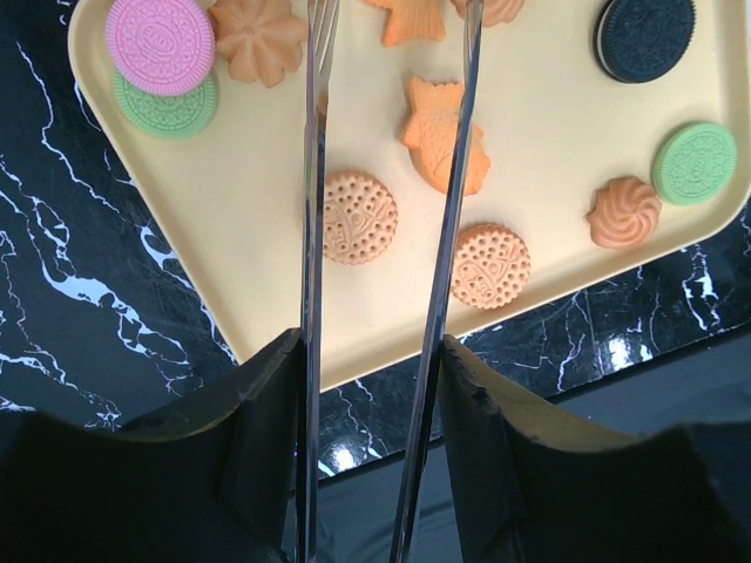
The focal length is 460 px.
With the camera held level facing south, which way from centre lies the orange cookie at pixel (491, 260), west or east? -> West
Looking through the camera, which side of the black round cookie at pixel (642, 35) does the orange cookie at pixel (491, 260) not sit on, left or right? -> Right
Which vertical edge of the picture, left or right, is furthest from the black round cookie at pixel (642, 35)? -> Left
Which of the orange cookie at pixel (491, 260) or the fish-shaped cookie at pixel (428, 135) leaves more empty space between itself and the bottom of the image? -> The fish-shaped cookie
